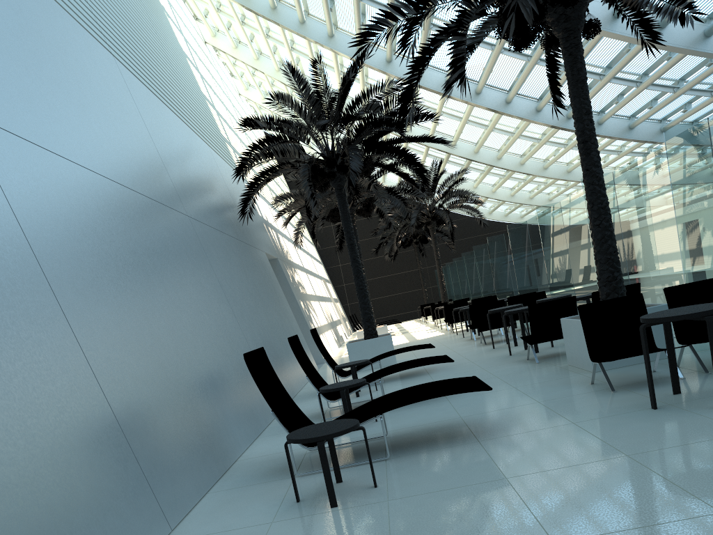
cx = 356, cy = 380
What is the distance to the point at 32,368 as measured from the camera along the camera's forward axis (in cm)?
368

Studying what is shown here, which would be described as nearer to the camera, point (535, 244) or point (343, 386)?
point (343, 386)

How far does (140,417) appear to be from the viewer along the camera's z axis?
15.7ft

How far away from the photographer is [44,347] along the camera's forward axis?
3906mm

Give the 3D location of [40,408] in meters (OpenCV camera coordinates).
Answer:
(-1.87, 0.17, 3.58)

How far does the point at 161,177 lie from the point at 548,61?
19.5ft

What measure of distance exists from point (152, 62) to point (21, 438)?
35.5 ft

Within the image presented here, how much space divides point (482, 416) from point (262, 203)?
15251mm

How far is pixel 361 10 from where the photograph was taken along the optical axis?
16.8 metres

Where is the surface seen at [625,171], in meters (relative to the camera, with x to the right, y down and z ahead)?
(4.12, -3.21, 9.30)

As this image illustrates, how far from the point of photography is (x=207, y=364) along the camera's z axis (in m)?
6.97

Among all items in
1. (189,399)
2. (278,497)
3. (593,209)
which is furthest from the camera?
(593,209)

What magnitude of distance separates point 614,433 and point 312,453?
113 inches

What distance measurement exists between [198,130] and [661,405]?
11823mm

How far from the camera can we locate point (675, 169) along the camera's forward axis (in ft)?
23.1

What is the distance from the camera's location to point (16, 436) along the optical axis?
327 centimetres

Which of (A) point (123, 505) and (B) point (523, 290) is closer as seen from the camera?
(A) point (123, 505)

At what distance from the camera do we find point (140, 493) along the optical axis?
4280 millimetres

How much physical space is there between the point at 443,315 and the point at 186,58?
13.2 meters

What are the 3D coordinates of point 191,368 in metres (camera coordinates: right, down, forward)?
(-1.74, -0.13, 6.43)

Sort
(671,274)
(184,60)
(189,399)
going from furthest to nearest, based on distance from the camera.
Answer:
(184,60) → (671,274) → (189,399)

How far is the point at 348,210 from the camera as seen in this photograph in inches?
526

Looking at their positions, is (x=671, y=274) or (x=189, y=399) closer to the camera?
(x=189, y=399)
